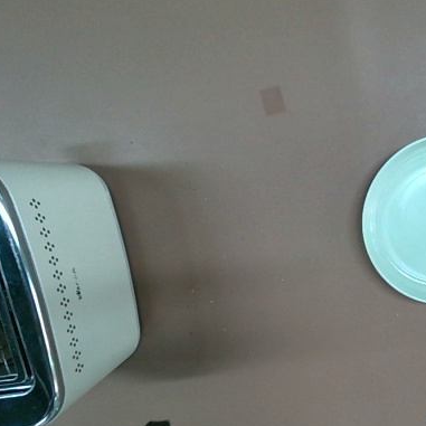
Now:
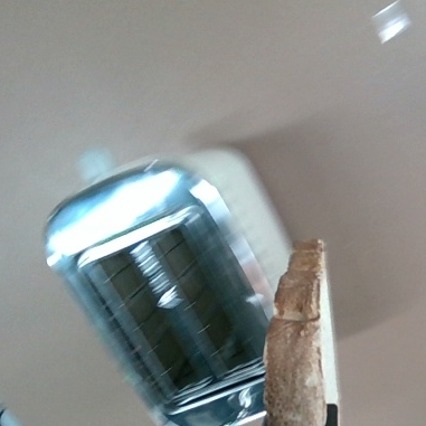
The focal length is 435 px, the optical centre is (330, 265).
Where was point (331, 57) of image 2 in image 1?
[212, 117]
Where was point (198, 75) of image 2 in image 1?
[88, 99]
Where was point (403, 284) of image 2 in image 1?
[238, 342]
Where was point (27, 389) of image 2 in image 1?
out of view
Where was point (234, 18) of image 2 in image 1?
[132, 60]
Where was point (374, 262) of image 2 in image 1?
[214, 313]
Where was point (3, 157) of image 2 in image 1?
out of view
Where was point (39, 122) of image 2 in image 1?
out of view
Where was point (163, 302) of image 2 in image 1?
out of view
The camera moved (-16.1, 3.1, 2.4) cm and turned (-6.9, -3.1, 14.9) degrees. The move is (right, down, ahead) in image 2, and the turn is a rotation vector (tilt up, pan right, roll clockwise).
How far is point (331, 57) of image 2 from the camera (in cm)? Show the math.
Same point in image 1: (212, 117)
Lens distortion: small
With the camera's turn undone = (212, 117) rotated by (6.9, 3.1, -14.9) degrees = (190, 93)
Parallax in x = 190 - 331 = -141 px
Pixels from centre = 190 - 330 = -140 px
Depth = (focal length · move right - pixels from centre · move ahead) / parallax = (435 · (-16.1) - (-140) · 2.4) / (-141) = (-7003.5 - (-336)) / (-141) = -6667.5 / (-141) = 47.3 cm
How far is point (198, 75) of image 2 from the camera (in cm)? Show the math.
Same point in image 1: (88, 99)
Lens distortion: small
With the camera's turn undone = (88, 99) rotated by (6.9, 3.1, -14.9) degrees = (66, 110)
Parallax in x = 66 - 198 = -132 px
Pixels from centre = 66 - 330 = -264 px
Depth = (focal length · move right - pixels from centre · move ahead) / parallax = (435 · (-16.1) - (-264) · 2.4) / (-132) = (-7003.5 - (-633.6)) / (-132) = -6369.9 / (-132) = 48.3 cm
